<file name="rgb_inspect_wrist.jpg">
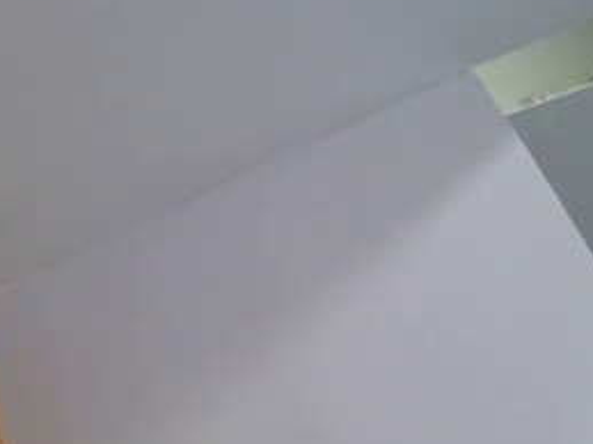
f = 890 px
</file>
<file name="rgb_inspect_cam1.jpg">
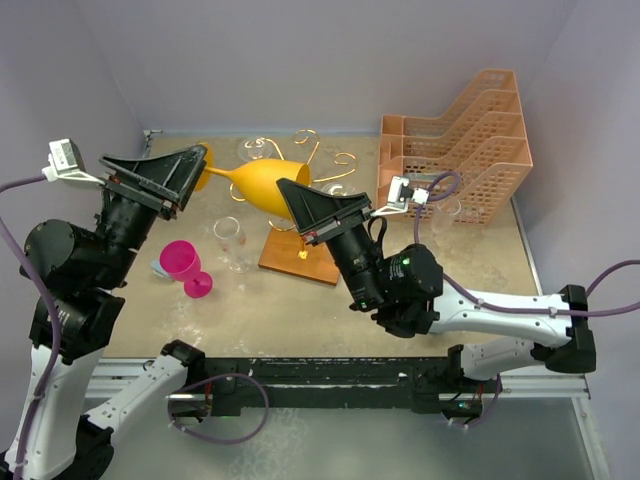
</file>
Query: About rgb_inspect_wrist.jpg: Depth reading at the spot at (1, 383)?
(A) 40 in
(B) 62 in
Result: A
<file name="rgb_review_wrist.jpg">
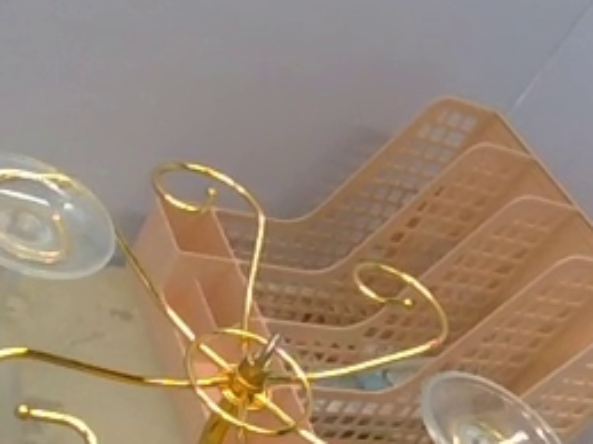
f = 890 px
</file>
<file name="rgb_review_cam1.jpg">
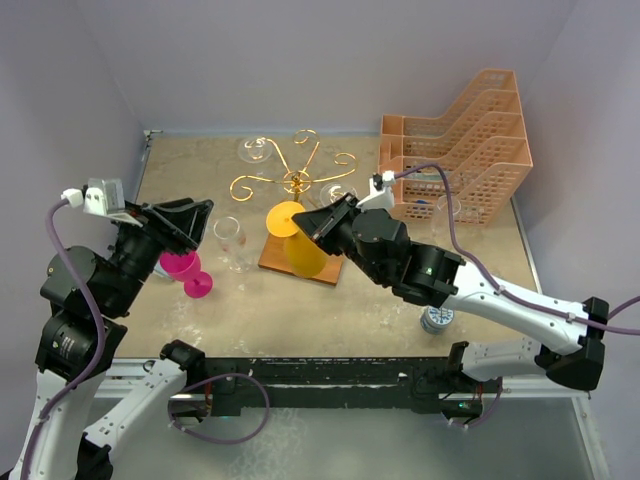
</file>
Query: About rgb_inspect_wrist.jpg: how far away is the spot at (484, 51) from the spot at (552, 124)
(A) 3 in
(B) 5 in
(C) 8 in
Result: C
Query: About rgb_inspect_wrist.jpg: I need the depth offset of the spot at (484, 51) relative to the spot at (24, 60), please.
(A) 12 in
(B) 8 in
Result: A
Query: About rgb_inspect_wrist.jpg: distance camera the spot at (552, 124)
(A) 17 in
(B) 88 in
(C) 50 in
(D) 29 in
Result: C
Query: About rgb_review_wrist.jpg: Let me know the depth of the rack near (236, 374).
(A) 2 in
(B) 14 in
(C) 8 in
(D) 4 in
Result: B
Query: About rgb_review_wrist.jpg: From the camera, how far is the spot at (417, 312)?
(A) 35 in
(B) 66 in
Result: A
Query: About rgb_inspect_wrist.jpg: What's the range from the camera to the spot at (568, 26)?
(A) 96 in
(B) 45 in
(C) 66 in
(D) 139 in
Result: B
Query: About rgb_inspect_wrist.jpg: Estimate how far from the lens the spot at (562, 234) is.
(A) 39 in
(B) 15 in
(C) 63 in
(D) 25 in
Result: A
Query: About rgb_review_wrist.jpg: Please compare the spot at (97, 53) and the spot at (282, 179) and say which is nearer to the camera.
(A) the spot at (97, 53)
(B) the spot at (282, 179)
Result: A
